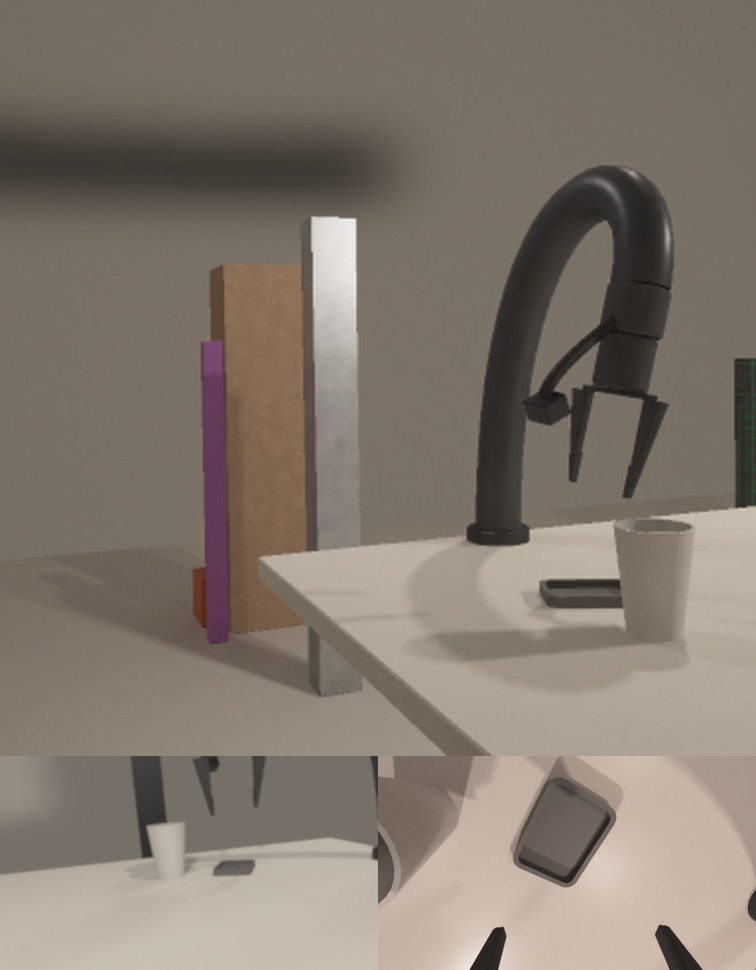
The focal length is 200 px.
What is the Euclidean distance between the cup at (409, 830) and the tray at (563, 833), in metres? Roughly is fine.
0.13
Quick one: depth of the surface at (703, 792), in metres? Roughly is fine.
0.20
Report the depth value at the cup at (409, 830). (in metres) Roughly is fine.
0.11
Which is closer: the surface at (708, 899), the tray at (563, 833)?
tray at (563, 833)
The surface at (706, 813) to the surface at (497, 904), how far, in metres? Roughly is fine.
0.25
